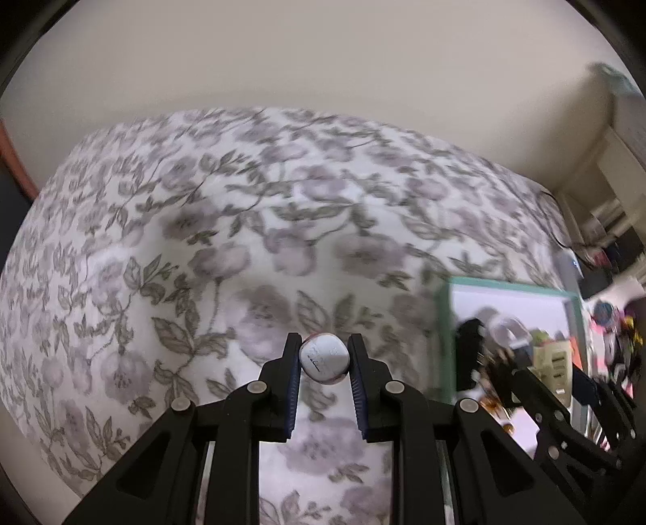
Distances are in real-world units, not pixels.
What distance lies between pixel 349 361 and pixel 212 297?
17.3 cm

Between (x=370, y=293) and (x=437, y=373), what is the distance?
106 millimetres

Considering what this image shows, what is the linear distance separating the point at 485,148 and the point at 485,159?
0.043 metres

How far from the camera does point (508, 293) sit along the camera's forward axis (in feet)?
0.806

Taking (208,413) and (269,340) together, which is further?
(269,340)

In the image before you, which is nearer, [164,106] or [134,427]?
[134,427]

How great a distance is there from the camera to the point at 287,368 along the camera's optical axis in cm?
8.7

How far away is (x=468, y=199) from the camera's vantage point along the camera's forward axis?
0.317 meters

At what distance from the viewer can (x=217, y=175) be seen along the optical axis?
294 millimetres

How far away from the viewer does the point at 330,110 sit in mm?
380

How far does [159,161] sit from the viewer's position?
1.002ft

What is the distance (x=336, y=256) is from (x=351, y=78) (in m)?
0.335

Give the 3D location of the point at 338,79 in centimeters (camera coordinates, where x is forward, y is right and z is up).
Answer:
(33.3, 2.8, 34.7)

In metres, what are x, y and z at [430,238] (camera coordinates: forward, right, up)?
(0.272, 0.129, 0.047)

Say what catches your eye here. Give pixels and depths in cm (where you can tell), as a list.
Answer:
- small red bottle (323,358): 10.2 cm
- clip (555,360)

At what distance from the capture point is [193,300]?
22.2cm

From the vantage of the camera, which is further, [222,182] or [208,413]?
[222,182]

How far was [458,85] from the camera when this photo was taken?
0.972ft
